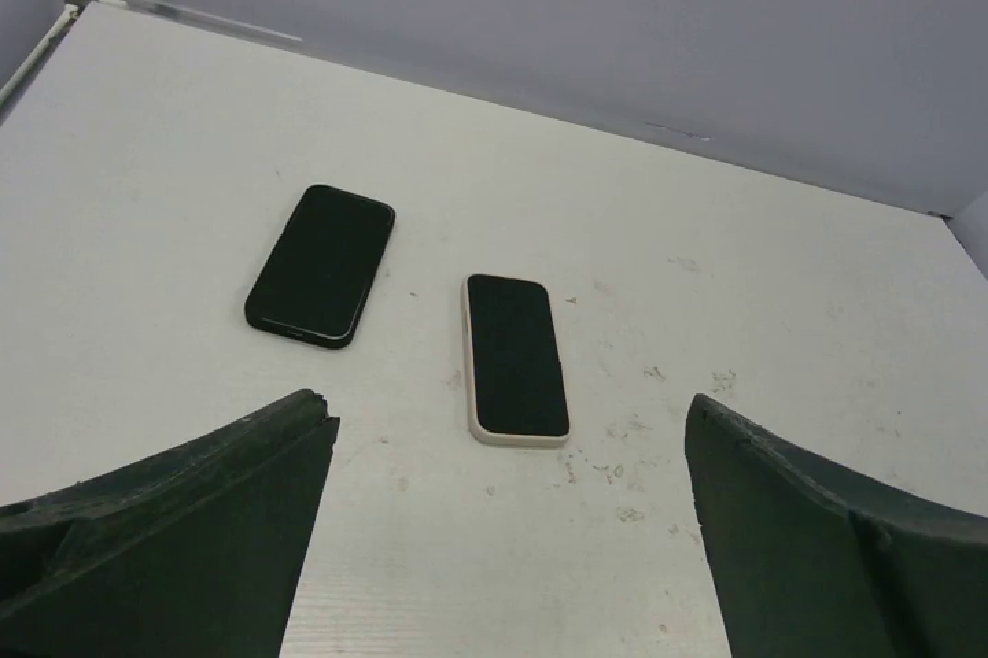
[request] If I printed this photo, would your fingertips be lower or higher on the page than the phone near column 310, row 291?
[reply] lower
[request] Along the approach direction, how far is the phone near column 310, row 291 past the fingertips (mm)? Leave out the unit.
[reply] 212
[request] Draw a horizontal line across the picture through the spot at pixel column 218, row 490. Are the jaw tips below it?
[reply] no
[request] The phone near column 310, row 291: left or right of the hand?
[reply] left
